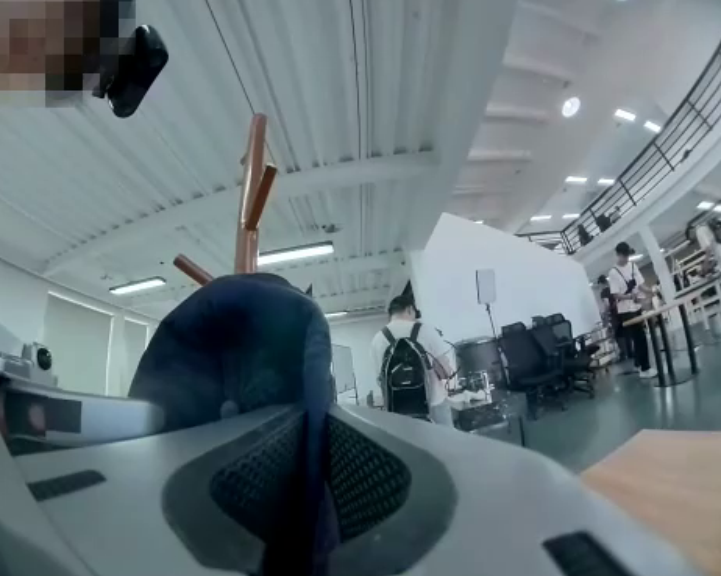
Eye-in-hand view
The distance between the camera and the point at column 436, row 178 comes out to 2.2 m.
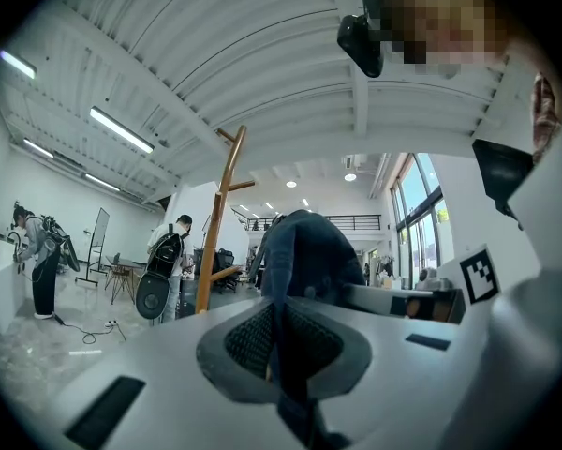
The distance between the camera and the point at column 191, row 129 comes out to 1.5 m.
